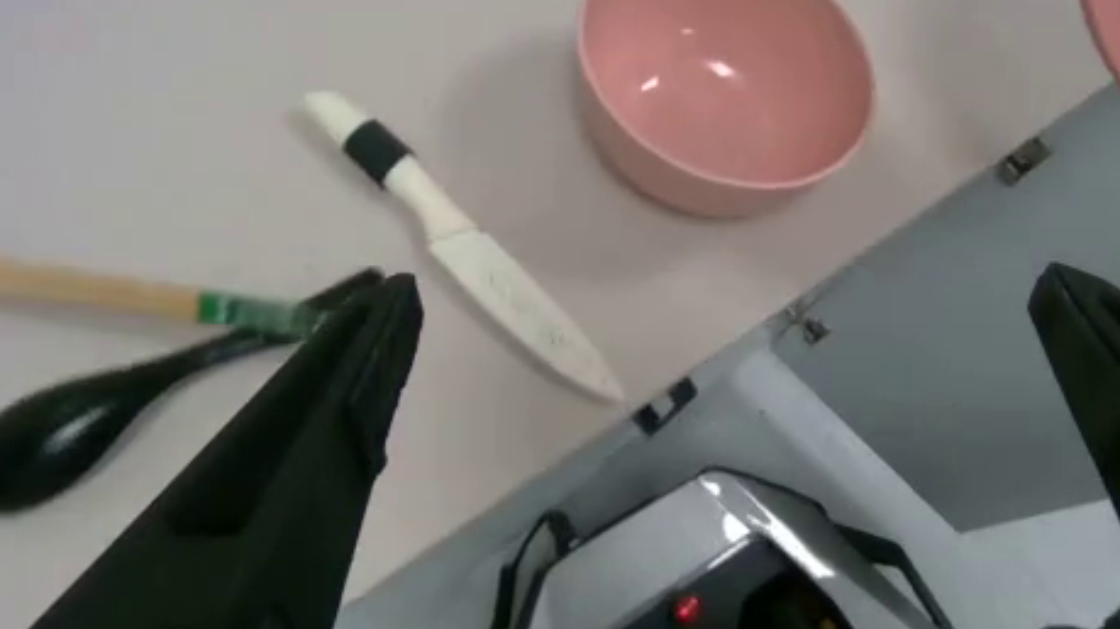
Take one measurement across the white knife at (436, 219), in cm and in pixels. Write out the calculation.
Actual span ≈ 20.5 cm
Edges: (314, 93), (611, 400)
Span in pixels = √((611 − 314)² + (400 − 93)²) = 427 px
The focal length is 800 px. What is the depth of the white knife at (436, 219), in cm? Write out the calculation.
Depth = focal length × actual span / span in pixels = 800 × 20.5 / 427 = 38.4 cm
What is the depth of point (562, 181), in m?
0.410
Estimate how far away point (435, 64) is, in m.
0.417
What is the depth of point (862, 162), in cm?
46.8
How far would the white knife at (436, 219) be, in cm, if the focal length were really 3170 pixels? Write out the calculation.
Depth = focal length × actual span / span in pixels = 3170 × 20.5 / 427 = 152.2 cm
